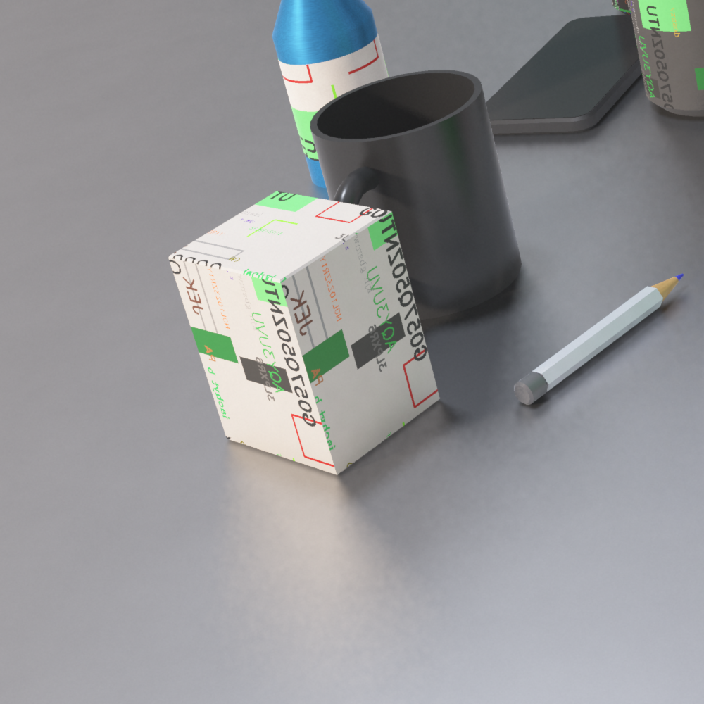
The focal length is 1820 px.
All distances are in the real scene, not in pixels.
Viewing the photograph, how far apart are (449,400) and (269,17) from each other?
1.871ft

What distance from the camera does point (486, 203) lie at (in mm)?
746

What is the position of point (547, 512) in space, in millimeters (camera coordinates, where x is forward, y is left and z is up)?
(609, -65, -54)

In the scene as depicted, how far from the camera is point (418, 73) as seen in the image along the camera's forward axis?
0.779 meters

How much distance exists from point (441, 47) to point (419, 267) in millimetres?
347

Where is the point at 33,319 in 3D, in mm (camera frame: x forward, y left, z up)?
(857, 150, 15)

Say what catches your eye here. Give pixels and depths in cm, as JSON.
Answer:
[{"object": "phone", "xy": [569, 79], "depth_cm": 93.9}, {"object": "mug", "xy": [426, 181], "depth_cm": 72.9}]

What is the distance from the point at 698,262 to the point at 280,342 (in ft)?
0.640

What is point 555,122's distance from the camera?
897mm

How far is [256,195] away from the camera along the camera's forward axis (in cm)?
92.7

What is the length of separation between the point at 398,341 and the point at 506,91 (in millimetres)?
311

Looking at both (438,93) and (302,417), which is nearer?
(302,417)

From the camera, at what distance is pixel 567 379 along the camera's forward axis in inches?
26.94

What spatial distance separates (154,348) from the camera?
2.615ft

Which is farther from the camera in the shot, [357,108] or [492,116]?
[492,116]

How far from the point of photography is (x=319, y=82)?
2.887 feet

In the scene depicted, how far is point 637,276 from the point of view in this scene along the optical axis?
744 millimetres

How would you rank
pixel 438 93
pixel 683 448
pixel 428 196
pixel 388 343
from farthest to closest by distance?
pixel 438 93, pixel 428 196, pixel 388 343, pixel 683 448
